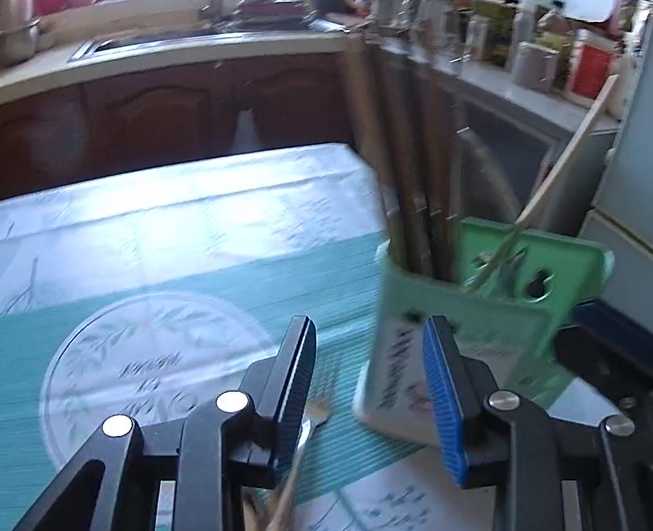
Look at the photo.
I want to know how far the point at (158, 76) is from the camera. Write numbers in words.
Ninety-seven centimetres.

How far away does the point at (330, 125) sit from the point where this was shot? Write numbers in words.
One hundred twenty-six centimetres.

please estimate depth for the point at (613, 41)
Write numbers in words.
Sixty-four centimetres.

